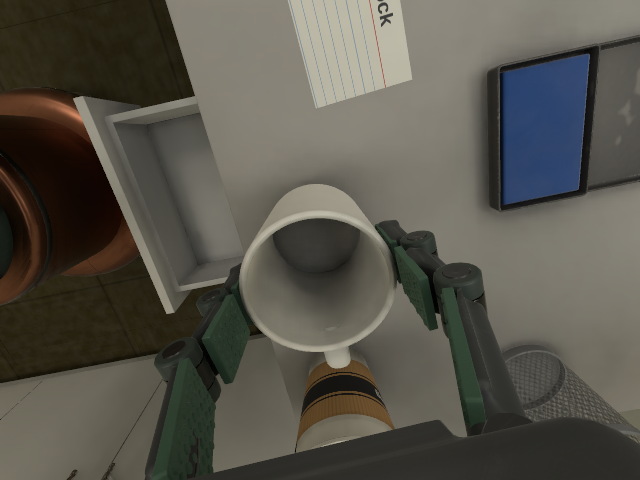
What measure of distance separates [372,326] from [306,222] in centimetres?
10.1

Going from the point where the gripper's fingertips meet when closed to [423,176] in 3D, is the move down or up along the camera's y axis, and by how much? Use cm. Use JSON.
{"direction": "up", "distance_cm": 7.2}

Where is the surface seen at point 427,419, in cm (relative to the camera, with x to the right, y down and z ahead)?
(12.3, 20.5, 34.5)

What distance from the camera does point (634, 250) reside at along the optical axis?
282 mm

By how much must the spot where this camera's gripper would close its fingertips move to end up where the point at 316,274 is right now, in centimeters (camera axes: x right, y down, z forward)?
(-0.2, 0.9, 7.5)

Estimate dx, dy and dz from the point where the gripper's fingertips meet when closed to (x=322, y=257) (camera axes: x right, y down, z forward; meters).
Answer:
(0.003, -0.005, 0.073)

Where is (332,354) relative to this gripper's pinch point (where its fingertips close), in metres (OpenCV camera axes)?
(0.008, 0.049, 0.008)

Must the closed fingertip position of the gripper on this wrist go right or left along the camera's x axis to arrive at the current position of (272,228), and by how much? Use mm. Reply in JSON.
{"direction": "left", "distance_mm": 21}

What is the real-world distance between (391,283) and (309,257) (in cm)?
10.1

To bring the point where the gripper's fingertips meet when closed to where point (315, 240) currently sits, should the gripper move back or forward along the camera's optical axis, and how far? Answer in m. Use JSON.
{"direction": "forward", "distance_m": 0.068}

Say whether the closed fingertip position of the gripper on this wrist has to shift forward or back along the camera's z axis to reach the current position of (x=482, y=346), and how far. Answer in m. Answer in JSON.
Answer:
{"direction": "back", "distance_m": 0.089}

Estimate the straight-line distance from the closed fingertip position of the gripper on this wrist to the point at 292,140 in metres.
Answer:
0.124

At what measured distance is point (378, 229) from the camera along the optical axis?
0.564 feet

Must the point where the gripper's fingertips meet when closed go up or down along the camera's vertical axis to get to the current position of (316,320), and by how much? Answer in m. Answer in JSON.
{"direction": "down", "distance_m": 0.031}

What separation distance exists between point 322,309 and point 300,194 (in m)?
0.076

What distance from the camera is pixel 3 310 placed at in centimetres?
112.6

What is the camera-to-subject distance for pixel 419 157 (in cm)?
24.9

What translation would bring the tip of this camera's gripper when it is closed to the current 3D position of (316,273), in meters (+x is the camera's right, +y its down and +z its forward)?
(-0.002, 0.009, 0.077)

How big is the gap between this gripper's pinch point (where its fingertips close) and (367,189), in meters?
0.114

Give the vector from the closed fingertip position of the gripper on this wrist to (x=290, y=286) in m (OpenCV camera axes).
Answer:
(-0.020, 0.014, 0.046)
